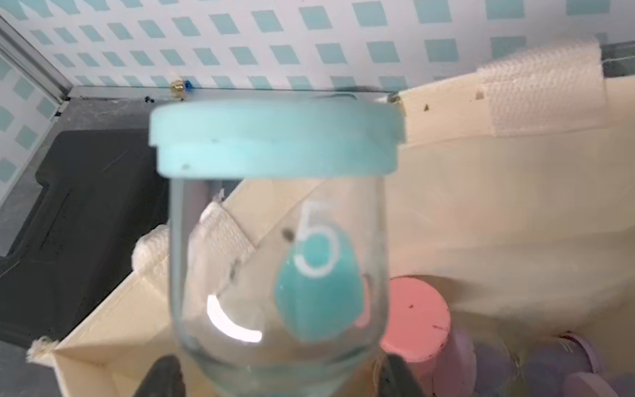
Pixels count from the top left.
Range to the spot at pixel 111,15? 601 mm
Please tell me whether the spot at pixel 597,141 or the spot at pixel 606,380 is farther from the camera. the spot at pixel 606,380
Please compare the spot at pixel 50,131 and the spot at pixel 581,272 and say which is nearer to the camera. the spot at pixel 581,272
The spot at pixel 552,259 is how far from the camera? 274 mm
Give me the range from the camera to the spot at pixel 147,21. 586 mm
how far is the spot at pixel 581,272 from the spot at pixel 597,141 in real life 114 mm
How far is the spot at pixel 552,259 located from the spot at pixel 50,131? 763 mm
